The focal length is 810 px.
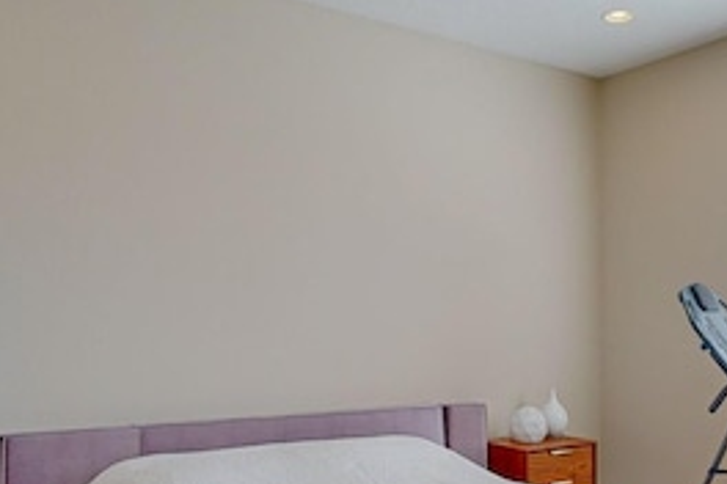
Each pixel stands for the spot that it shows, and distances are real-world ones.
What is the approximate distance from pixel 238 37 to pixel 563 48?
6.01 ft

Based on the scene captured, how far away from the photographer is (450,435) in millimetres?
4082

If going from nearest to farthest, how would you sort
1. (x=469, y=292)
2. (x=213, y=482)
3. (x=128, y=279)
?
(x=213, y=482), (x=128, y=279), (x=469, y=292)

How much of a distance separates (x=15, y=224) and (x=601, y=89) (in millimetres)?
3467

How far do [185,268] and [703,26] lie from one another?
2876mm

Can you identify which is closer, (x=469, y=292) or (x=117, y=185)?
(x=117, y=185)

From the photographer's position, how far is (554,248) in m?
4.81

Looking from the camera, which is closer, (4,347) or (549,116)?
(4,347)

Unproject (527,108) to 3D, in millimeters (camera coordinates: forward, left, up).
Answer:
(4772, -986, 777)

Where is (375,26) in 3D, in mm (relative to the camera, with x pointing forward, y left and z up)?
(4269, -88, 1087)

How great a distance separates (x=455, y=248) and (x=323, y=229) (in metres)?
0.81

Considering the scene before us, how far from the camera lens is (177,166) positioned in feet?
12.1

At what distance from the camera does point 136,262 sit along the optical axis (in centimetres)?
355

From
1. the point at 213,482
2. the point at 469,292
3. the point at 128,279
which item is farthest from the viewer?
the point at 469,292

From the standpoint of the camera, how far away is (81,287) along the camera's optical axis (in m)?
3.43

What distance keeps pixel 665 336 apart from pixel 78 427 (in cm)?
311

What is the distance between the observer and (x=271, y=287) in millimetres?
3841

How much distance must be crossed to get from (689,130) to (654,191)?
40cm

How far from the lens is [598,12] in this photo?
403cm

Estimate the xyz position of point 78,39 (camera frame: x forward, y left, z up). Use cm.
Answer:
(353, 113, 80)

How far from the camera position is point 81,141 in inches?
138

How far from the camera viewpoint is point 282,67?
3.98 m
